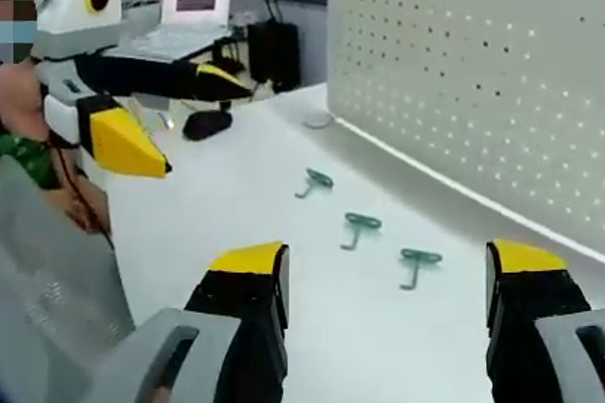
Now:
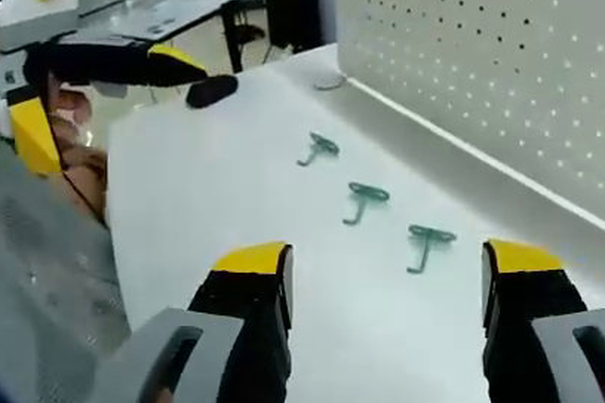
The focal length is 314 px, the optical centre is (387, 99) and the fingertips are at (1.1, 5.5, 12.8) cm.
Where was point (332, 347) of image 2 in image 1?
[332, 362]
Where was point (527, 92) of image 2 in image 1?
[502, 132]
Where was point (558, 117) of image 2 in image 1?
[529, 153]
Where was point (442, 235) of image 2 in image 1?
[430, 257]
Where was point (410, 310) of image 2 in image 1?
[404, 326]
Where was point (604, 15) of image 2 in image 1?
[569, 65]
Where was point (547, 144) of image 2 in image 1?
[520, 176]
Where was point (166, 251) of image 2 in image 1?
[174, 271]
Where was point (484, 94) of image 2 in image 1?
[463, 134]
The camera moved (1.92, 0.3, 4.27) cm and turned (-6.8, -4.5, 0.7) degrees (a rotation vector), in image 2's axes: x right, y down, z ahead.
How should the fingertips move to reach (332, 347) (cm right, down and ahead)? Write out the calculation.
Same point in image 1: (332, 362)
Lens distortion: too large to triangulate
Depth by eye ≈ 17.7 cm
Right of the camera ≈ -4.0 cm
Down from the camera ≈ 18.4 cm
Offset = (right, down, depth) - fingertips = (-4.0, 18.4, 17.7) - (1.1, 5.5, 12.8) = (-5.1, 12.9, 4.9) cm
Would the fingertips close on that exact spot? no
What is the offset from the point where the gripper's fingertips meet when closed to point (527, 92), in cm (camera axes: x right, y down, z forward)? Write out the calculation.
Same point in image 1: (502, 132)
Lens distortion: small
Without the rotation = (502, 132) rotated by (6.8, 4.5, -0.7) degrees = (530, 93)
Parallax in x = 530 - 527 = 3 px, too small to triangulate
Depth by eye ≈ 29.5 cm
Right of the camera ≈ 14.1 cm
Down from the camera ≈ -0.7 cm
Offset = (right, down, depth) - fingertips = (14.1, -0.7, 29.5) - (1.1, 5.5, 12.8) = (13.0, -6.2, 16.7) cm
Would the fingertips close on that exact spot? no
